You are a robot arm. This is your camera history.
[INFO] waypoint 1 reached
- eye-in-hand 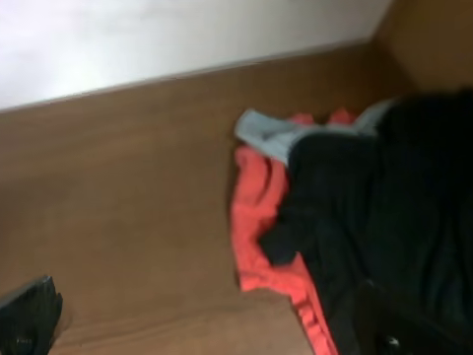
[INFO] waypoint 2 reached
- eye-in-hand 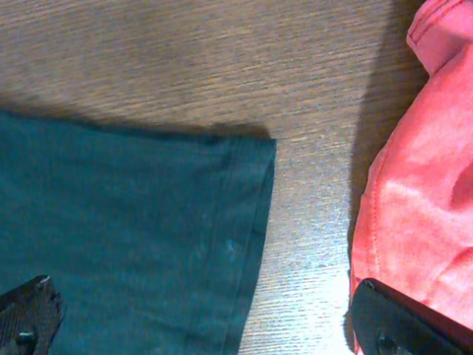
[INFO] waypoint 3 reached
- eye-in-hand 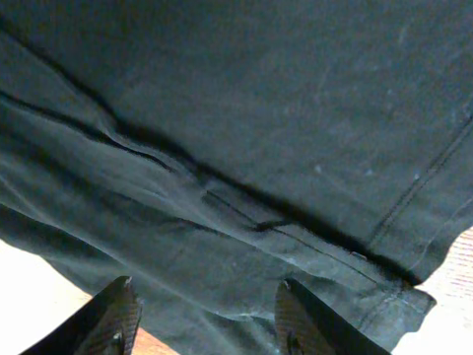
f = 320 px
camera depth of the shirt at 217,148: 0.168 m
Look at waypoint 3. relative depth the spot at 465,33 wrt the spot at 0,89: -0.023 m
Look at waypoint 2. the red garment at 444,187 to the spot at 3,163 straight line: 0.266 m
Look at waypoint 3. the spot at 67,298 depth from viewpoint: 0.198 m
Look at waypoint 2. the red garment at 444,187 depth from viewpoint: 0.175 m
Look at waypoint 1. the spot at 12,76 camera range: 0.474 m
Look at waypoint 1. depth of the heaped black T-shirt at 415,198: 0.495 m
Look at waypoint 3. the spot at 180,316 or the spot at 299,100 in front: The spot at 299,100
